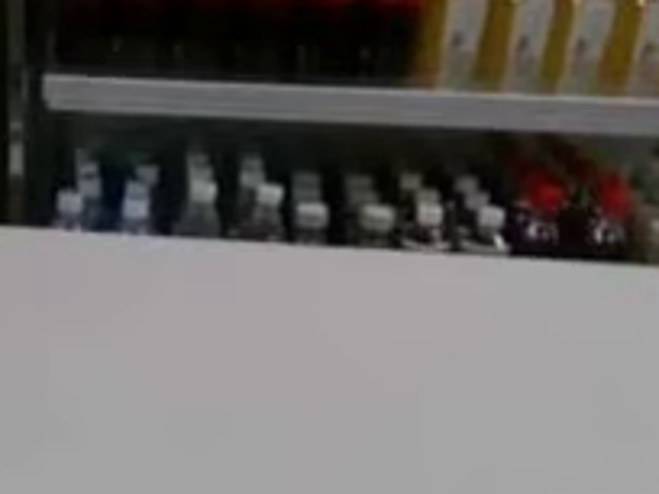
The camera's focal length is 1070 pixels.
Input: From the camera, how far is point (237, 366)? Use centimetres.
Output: 47.8 centimetres
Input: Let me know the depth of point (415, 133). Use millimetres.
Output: 1587 millimetres
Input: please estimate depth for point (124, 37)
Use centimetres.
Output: 127.5 centimetres
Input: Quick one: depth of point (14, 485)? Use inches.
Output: 14.5 inches
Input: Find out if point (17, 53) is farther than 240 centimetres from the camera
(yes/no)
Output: No
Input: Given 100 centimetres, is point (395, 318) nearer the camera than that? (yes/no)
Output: Yes
